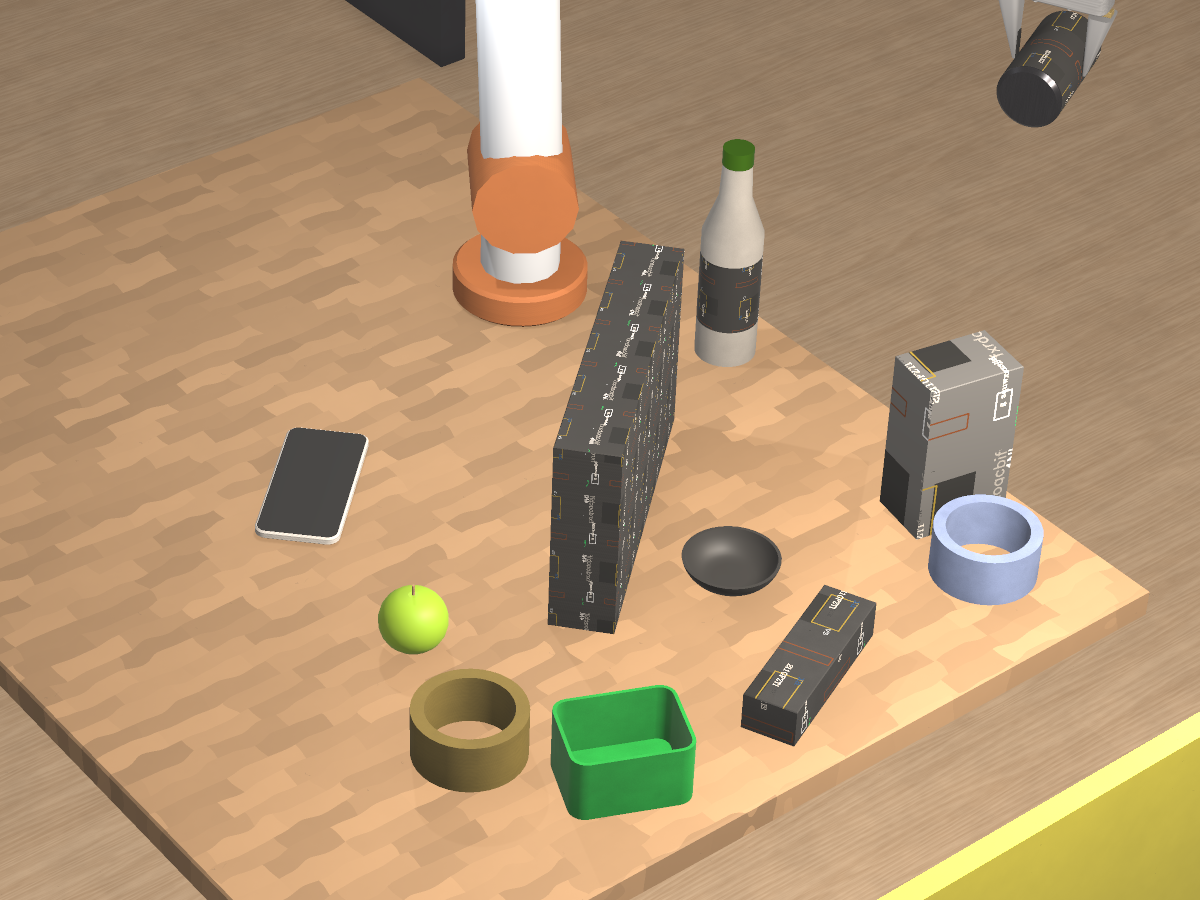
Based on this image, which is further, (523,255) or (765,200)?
(765,200)

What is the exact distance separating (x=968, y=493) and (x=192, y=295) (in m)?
0.810

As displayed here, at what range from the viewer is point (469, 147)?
10.469 ft

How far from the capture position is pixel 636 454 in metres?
2.806

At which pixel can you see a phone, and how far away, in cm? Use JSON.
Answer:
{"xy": [312, 486], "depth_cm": 296.5}

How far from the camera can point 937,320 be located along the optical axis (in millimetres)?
4646

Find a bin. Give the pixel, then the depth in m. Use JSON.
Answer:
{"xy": [622, 752], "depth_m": 2.701}

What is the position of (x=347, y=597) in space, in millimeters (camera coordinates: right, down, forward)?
(-222, 130, 2854)

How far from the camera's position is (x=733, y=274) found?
10.123 ft

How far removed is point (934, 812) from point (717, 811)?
4.014 ft

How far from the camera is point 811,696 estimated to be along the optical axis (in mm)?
2718

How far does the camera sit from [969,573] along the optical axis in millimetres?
2859

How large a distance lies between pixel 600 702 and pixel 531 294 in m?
0.621

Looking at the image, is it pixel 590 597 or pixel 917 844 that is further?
pixel 917 844

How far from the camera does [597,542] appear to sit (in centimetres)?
276.8

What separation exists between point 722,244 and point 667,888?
95.2 centimetres

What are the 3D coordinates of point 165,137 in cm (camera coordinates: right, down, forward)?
(-66.5, -47.8, 496.8)

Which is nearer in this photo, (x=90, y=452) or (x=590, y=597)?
(x=590, y=597)

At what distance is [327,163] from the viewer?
134.64 inches
